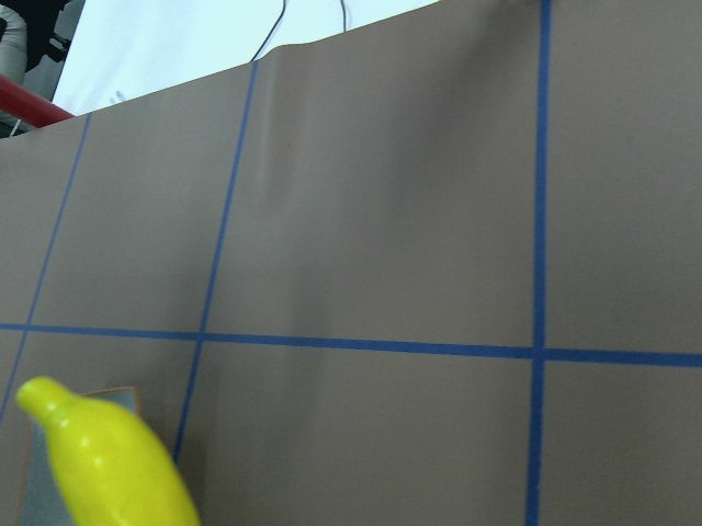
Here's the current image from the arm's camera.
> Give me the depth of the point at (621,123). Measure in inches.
Approx. 17.4in
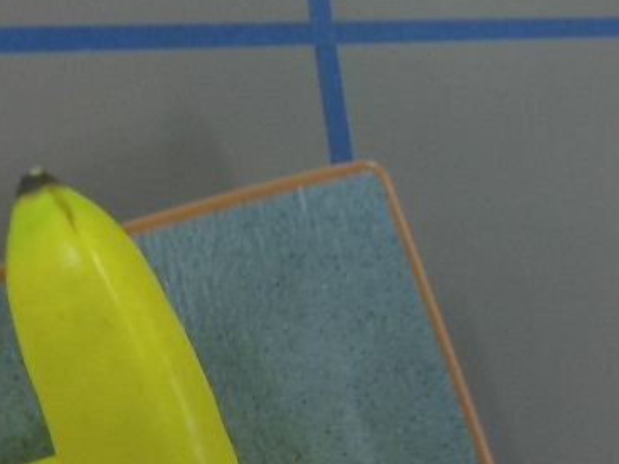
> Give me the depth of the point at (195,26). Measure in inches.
Approx. 12.1in
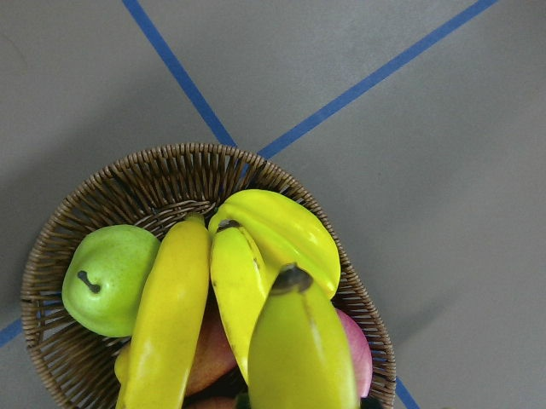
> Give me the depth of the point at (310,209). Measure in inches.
Approx. 11.8in
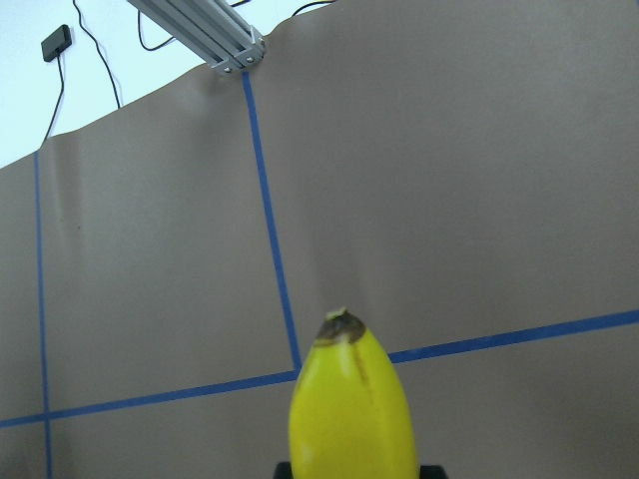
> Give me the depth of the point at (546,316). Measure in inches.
Approx. 15.3in
